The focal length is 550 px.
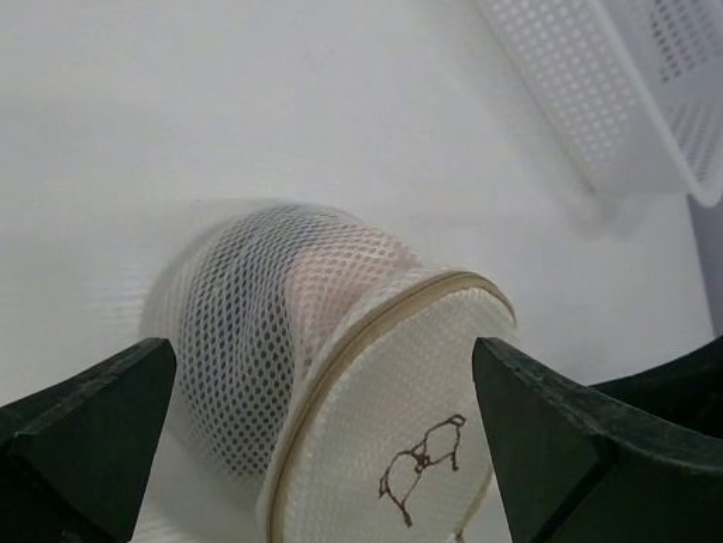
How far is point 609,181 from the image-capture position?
1.784ft

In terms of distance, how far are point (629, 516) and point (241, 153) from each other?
0.983 feet

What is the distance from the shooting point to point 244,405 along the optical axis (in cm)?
25.1

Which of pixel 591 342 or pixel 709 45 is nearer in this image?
pixel 591 342

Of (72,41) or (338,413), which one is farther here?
(72,41)

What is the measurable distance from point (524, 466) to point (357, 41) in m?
0.364

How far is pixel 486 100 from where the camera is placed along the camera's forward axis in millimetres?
492

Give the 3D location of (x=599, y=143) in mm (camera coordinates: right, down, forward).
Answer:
(219, -118, 516)

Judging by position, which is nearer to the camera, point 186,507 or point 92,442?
point 92,442

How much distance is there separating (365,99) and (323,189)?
8.5cm

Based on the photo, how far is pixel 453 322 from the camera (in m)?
0.236

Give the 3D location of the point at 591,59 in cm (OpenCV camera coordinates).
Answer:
(18.9, -17.4, 46.2)

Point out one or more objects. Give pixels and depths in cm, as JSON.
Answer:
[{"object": "basket", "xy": [622, 69], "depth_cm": 44.8}]

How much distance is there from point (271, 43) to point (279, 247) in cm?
17.2

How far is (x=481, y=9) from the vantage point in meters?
0.503

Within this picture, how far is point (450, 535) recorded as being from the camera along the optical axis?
27.8 centimetres

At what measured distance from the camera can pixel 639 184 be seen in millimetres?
521

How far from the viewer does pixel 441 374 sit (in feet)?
0.791
